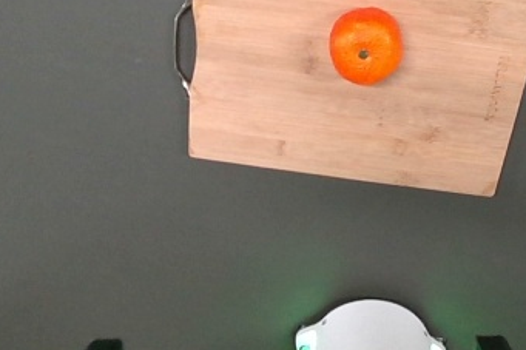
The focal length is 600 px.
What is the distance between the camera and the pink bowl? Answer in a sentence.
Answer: No pink bowl in view, so I can't say.
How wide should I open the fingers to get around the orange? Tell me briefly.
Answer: Somewhere near 6.3 centimeters.
